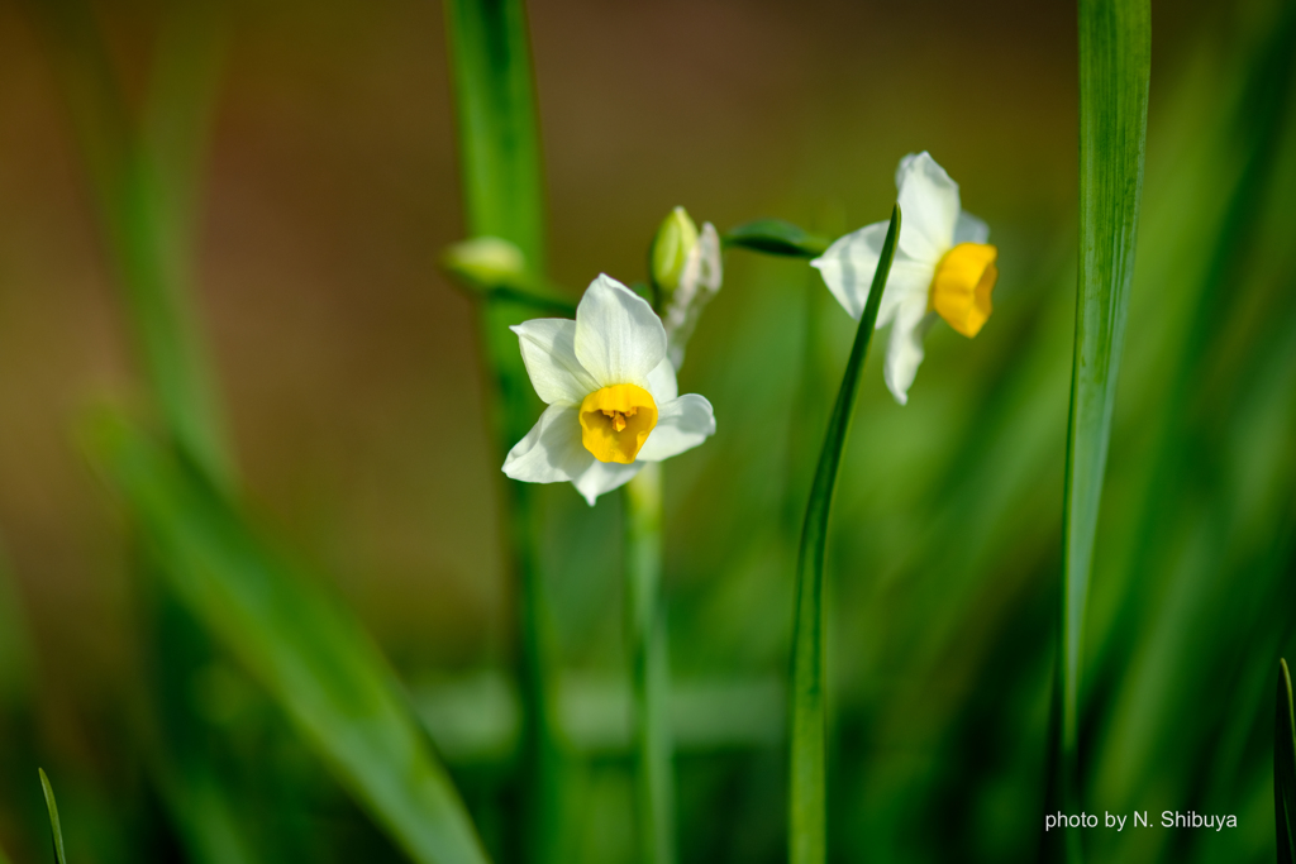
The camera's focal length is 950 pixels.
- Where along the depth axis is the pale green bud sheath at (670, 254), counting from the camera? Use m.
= 0.151
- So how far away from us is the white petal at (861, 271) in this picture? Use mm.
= 151
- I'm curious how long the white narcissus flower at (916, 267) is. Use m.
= 0.038
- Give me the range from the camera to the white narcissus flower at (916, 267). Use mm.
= 157
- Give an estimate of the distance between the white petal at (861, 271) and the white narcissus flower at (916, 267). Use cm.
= 1.2
